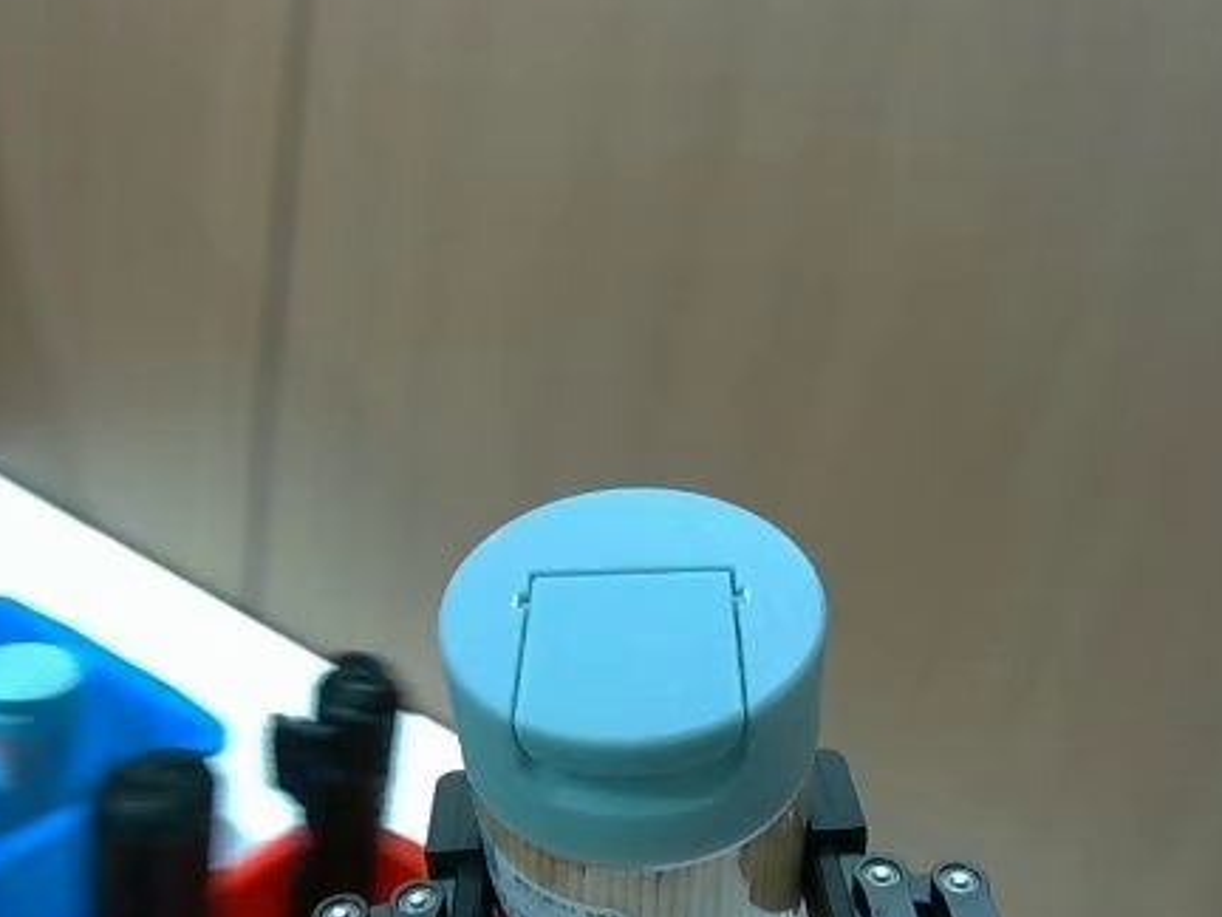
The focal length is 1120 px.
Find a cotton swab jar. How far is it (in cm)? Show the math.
Pixel: (632, 635)
Opposite edges: (469, 773), (813, 751)
Apparent size = sqrt((813 - 469)**2 + (773 - 751)**2) = 345 px
Real size ~ 3.8 cm
Distance = focal length * real size / apparent size = 1120 * 3.8 / 345 = 12.3 cm
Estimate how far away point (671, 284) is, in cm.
53.7
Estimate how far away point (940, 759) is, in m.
0.521
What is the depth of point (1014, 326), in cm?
46.1
